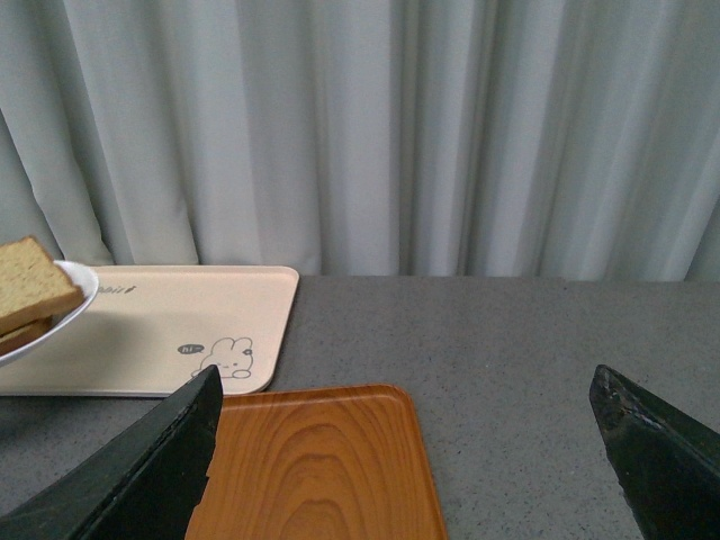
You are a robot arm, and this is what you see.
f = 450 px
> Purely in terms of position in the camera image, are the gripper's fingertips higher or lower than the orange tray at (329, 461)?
In the camera image, the gripper's fingertips appear higher than the orange tray at (329, 461).
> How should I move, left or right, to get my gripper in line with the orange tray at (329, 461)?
Left, no doubt.
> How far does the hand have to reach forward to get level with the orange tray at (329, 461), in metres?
Roughly 0.190 m.
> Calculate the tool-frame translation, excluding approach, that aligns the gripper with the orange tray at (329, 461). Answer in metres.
It's 0.037 m to the left and 0.280 m down in the gripper's frame.
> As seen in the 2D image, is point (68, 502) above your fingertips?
No.
